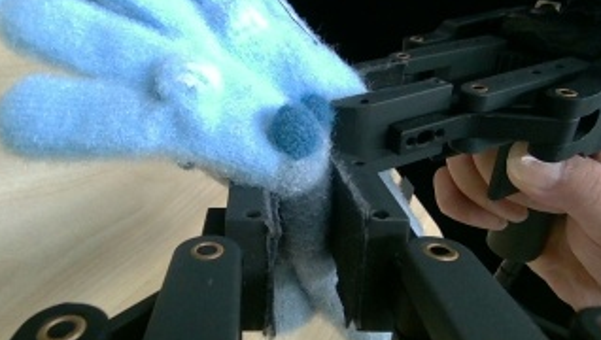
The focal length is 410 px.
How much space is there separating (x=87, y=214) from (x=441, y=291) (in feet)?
0.649

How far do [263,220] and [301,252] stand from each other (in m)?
0.019

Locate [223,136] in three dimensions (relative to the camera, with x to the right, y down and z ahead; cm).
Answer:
(-1.5, -0.6, 7.6)

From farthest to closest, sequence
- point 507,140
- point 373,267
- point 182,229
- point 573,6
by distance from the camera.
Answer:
point 182,229 → point 573,6 → point 507,140 → point 373,267

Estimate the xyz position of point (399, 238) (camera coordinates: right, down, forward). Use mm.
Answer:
(15, 10, 64)

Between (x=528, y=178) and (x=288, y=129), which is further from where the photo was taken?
(x=528, y=178)

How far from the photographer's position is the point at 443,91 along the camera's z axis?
12.3 centimetres

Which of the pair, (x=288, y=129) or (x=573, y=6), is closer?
(x=288, y=129)

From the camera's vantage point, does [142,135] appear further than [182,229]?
No

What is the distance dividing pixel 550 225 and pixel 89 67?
0.192 m

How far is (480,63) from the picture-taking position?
16.4 centimetres

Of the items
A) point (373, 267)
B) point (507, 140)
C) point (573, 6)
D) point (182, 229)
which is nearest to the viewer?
point (373, 267)

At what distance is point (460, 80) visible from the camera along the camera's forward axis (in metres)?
0.163

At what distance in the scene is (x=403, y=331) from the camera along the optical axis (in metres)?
0.064

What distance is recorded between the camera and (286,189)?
0.262 ft

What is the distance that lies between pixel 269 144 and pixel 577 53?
12.4 centimetres

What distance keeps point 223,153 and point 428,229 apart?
1.504 feet

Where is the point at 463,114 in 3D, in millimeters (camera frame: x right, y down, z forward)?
(47, -16, 124)

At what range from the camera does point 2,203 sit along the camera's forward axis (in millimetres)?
175

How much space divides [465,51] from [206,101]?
11.9 centimetres

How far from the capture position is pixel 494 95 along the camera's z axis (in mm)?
122

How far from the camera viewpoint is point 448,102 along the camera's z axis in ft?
0.414

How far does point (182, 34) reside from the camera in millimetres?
80
